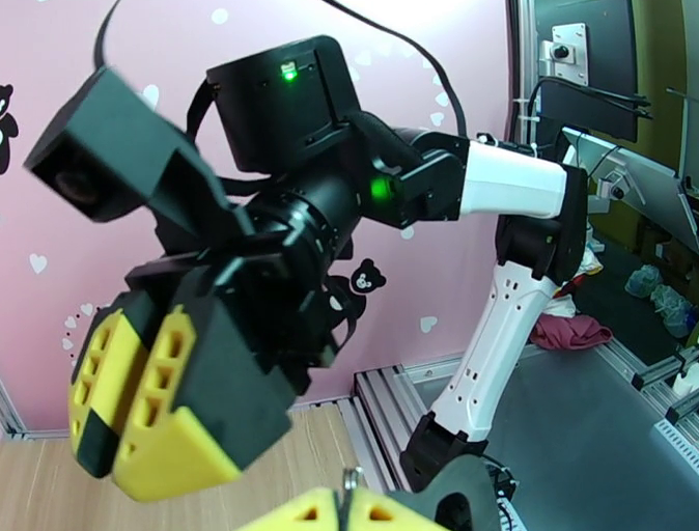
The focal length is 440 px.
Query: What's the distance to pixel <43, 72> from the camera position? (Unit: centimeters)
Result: 46.6cm.
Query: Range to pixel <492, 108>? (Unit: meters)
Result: Depth: 0.651m.
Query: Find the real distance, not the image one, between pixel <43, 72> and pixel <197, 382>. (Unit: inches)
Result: Around 25.0in.
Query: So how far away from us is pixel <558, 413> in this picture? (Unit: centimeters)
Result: Somewhere near 63.7cm.
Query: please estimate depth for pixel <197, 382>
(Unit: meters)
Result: About 0.117m.
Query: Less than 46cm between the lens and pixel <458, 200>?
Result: yes
